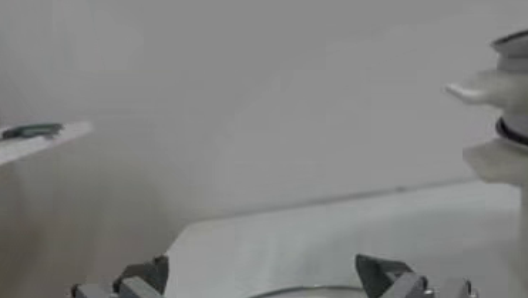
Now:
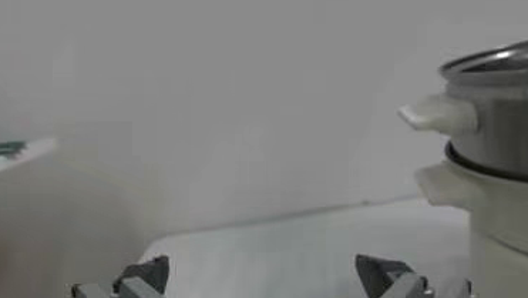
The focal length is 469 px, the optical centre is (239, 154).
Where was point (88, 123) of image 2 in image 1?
[121, 107]
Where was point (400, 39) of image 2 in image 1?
[440, 20]
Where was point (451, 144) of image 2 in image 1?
[503, 121]
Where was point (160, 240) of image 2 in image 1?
[191, 224]
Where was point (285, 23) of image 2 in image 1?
[320, 5]
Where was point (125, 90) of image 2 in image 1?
[158, 74]
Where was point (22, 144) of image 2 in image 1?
[58, 126]
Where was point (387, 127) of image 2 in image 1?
[425, 111]
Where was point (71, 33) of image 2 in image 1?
[105, 17]
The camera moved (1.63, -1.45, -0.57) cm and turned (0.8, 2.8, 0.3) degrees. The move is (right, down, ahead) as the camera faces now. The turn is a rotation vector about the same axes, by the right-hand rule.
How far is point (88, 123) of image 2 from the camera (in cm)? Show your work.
In image 1: (121, 107)
Lens distortion: small
Without the rotation = (121, 107) rotated by (-0.8, -2.8, -0.3) degrees = (96, 114)
Disparity in y = 114 - 123 = -9 px, too small to triangulate
Estimated depth ≈ 78.9 cm
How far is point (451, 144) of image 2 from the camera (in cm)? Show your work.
In image 1: (503, 121)
Lens distortion: small
Without the rotation = (503, 121) rotated by (-0.8, -2.8, -0.3) degrees = (473, 127)
Disparity in x = 473 - 451 = 22 px
Pixels from centre = 473 - 239 = 234 px
Depth = (focal length · move right - pixels from centre · move ahead) / disparity = (469 · 1.63 - 234 · (-0.57)) / 22 = (764.47 - (-133.38)) / 22 = 897.85 / 22 = 40.8 cm
